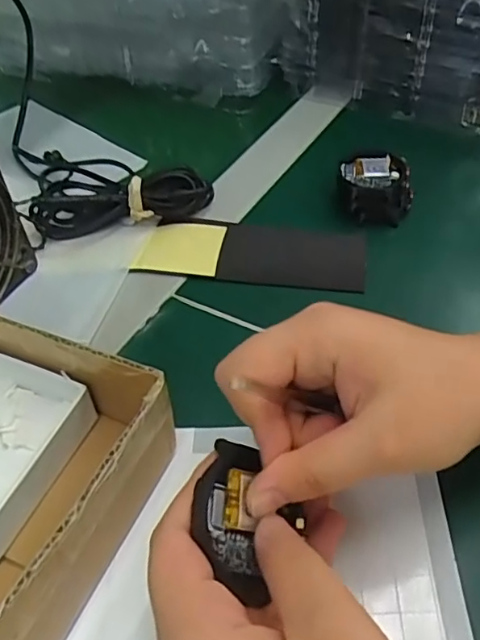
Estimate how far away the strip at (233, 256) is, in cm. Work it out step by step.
Edge pixels: (143, 247), (366, 268)
Real size ≈ 15.1 cm
Size in pixels = √((366 - 143)² + (268 - 247)²) = 224 px
Focal length ≈ 580 px
Depth = focal length · real size / size in pixels = 580 · 15.1 / 224 = 39.1 cm
